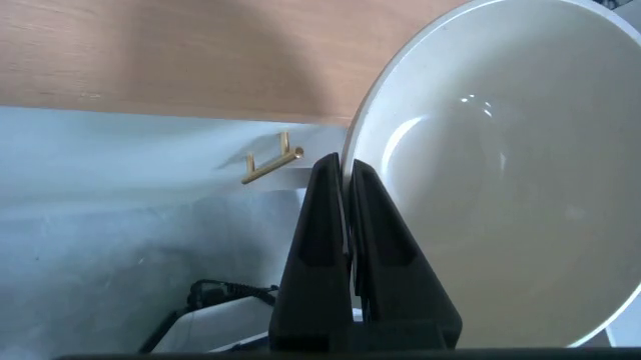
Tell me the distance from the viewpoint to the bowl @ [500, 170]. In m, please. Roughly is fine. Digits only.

0.18

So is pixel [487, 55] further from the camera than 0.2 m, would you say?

Nope

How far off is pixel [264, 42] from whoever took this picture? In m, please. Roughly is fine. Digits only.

0.21

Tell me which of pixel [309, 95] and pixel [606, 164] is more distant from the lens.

pixel [309, 95]

